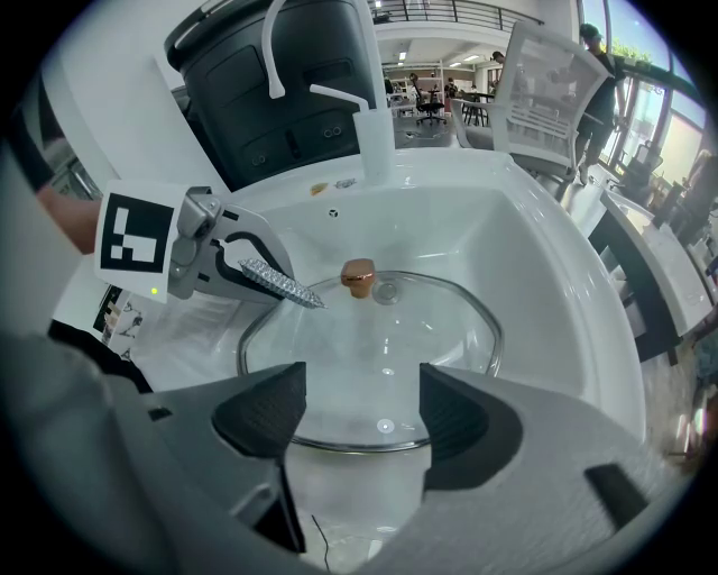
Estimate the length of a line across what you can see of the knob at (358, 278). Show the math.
Physical size: about 3.3 cm
Edge pixels: (341, 278), (375, 278)
Size in the image = 375 - 341 = 34 px
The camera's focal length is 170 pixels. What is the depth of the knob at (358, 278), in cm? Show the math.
Distance = focal length * physical size / size in the image = 170 * 3.3 / 34 = 16.5 cm
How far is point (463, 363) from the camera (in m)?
0.222
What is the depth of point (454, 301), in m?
0.274
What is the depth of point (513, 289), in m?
0.179
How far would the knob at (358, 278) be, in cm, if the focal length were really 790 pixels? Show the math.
Distance = focal length * physical size / size in the image = 790 * 3.3 / 34 = 76.7 cm
